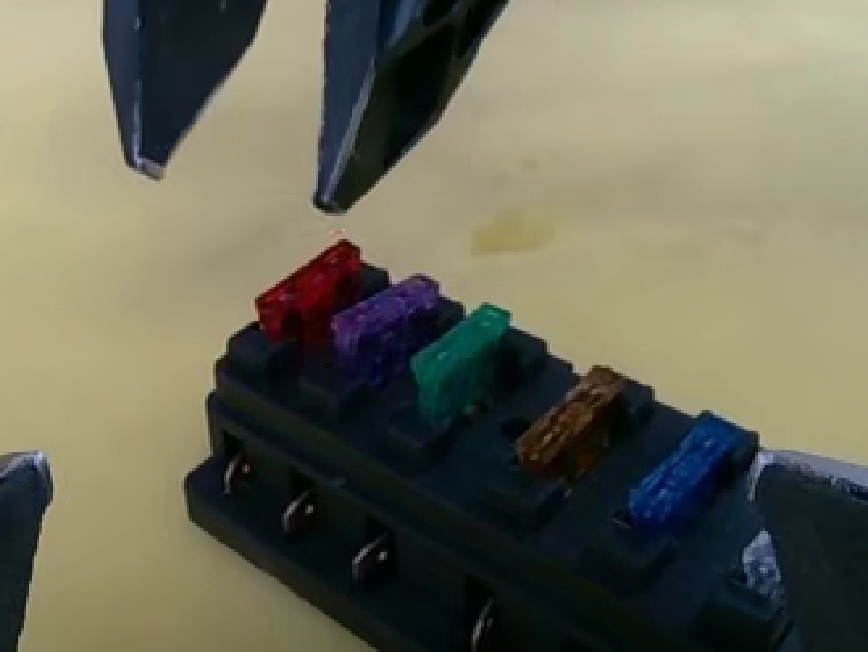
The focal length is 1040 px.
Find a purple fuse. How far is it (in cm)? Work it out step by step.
Pixel: (387, 327)
Opposite edges: (372, 295), (406, 363)
Span in the image = sqrt((406 - 372)^2 + (363 - 295)^2) = 76 px
True span: about 1.2 cm
Depth = focal length * true span / span in the image = 1040 * 1.2 / 76 = 16.4 cm
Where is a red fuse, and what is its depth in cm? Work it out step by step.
Pixel: (298, 306)
Opposite edges: (266, 335), (359, 270)
Span in the image = sqrt((359 - 266)^2 + (335 - 270)^2) = 113 px
True span: about 1.9 cm
Depth = focal length * true span / span in the image = 1040 * 1.9 / 113 = 17.5 cm
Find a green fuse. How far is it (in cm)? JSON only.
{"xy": [456, 366], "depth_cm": 14.9}
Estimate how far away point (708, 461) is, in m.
0.135
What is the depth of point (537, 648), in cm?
13.9
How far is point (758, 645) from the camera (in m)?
0.117
